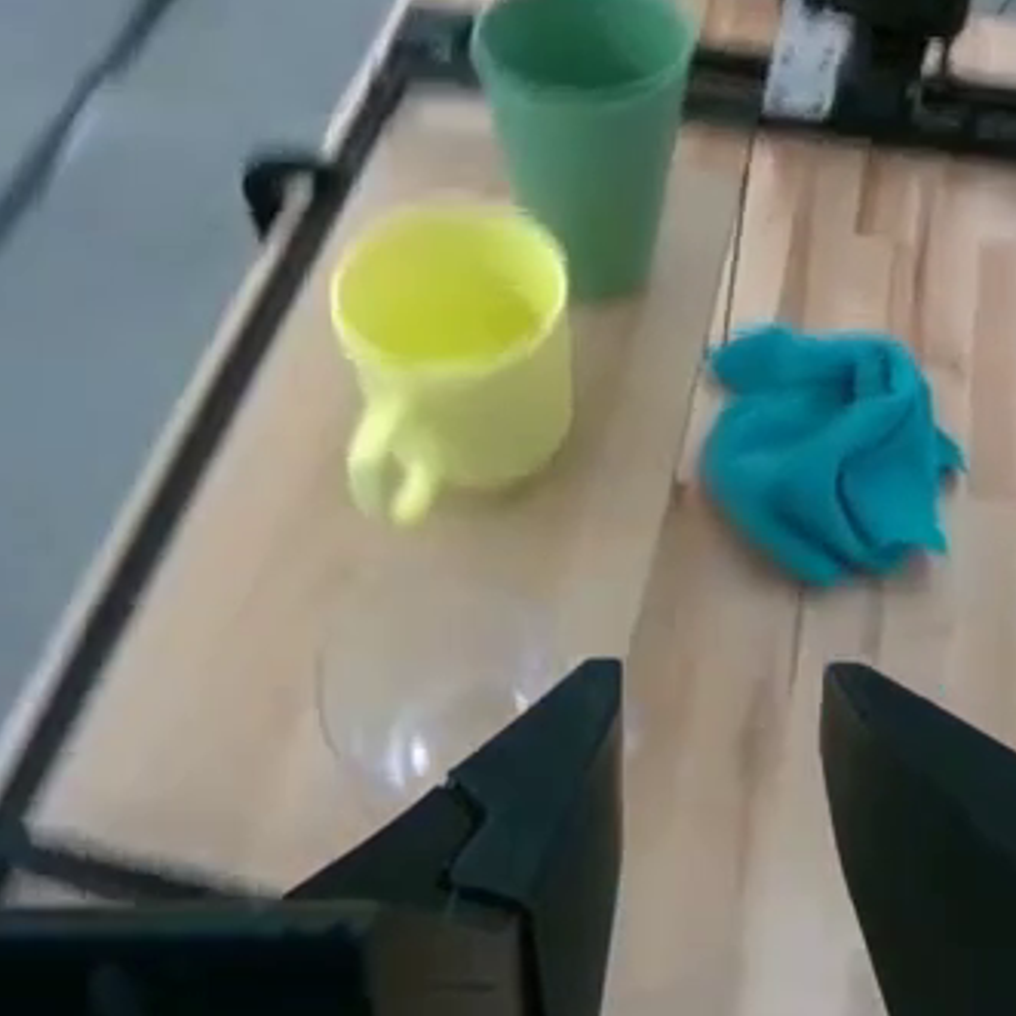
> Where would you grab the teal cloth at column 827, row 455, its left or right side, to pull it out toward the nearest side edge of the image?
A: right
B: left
A
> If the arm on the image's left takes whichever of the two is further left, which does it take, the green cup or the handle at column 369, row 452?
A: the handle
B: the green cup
A
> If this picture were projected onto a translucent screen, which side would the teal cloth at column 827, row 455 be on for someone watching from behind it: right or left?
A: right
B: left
B
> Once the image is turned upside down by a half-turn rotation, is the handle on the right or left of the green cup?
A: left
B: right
B
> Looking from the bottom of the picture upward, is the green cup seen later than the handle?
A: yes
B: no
A
